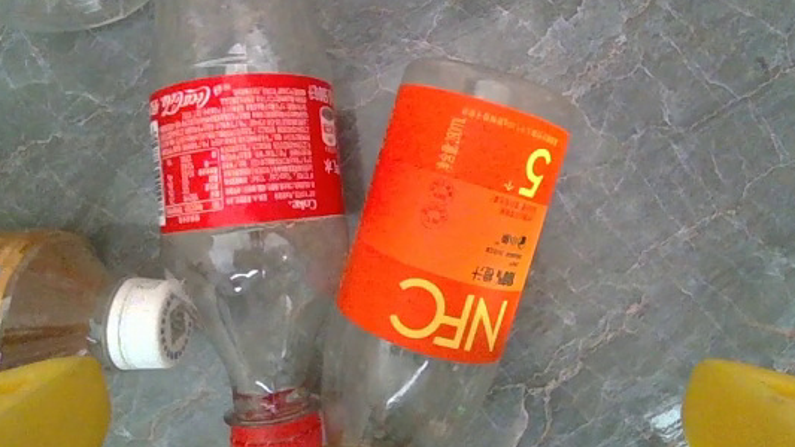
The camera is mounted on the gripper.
1. Which way in the image would the red-labelled bottle at x=246, y=151 need to slide to cover the white-capped bottle at x=0, y=298, right or left?
A. right
B. left
B.
2. Which gripper side, right or left, should face away from the white-capped bottle at x=0, y=298 for a sideways push, as the camera sees it?
A. right
B. left
A.
3. Two claims: the red-labelled bottle at x=246, y=151 is to the left of the orange NFC bottle at x=455, y=234, or the red-labelled bottle at x=246, y=151 is to the right of the orange NFC bottle at x=455, y=234, from the camera's view. Which direction appears in the true claim: right or left?
A. right
B. left
B.
